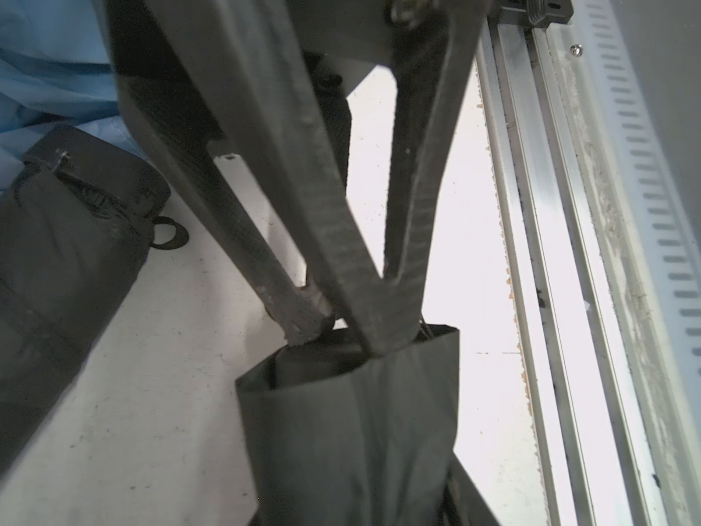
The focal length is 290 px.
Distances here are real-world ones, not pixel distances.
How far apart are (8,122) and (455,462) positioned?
0.22m

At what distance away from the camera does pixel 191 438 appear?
0.419ft

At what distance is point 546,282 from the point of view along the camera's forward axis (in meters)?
0.17

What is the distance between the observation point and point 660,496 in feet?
0.46

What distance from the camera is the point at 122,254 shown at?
0.13 meters

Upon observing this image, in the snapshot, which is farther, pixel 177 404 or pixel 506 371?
pixel 506 371

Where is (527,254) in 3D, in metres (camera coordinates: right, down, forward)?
(0.106, -0.004, 0.176)

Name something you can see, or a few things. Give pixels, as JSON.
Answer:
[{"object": "dim black cloth sleeve", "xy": [348, 409]}]

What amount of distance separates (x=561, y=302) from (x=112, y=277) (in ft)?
0.76

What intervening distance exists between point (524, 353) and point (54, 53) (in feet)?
0.81

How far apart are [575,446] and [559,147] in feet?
0.57

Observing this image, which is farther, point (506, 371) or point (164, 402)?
point (506, 371)

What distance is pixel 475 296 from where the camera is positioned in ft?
0.54

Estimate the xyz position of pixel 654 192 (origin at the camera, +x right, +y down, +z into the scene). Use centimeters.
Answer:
(20.4, -4.5, 19.8)

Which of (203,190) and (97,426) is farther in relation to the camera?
(97,426)

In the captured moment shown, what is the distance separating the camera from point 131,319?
0.14 metres

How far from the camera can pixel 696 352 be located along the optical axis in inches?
6.55

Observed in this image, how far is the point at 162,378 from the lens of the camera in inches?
5.26
